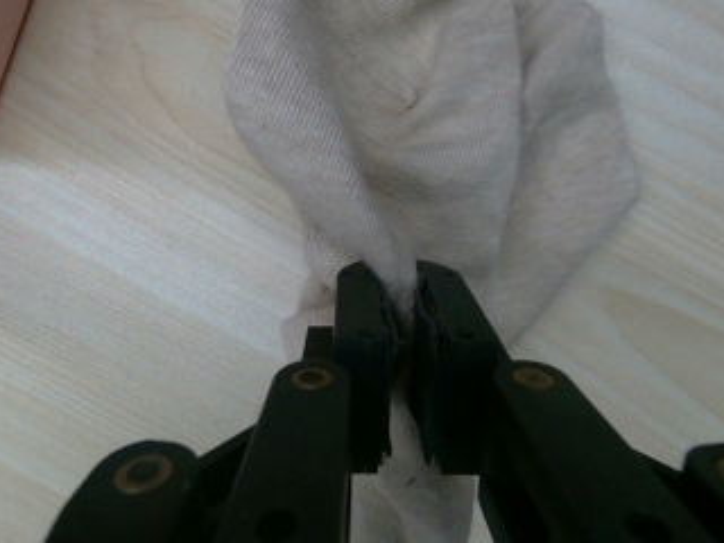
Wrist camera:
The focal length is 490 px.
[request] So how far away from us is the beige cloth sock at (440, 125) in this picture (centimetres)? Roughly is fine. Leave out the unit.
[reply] 11
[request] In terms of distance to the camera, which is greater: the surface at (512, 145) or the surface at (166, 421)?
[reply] surface at (166, 421)
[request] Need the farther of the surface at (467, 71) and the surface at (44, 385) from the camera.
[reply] surface at (44, 385)
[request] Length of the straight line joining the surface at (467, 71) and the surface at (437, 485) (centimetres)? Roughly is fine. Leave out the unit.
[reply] 9
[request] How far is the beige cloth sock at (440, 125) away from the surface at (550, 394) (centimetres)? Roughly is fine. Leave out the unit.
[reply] 7
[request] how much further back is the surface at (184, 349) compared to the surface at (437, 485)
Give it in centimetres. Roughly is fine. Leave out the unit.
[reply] 6
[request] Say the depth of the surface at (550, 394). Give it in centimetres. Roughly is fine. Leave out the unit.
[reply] 7
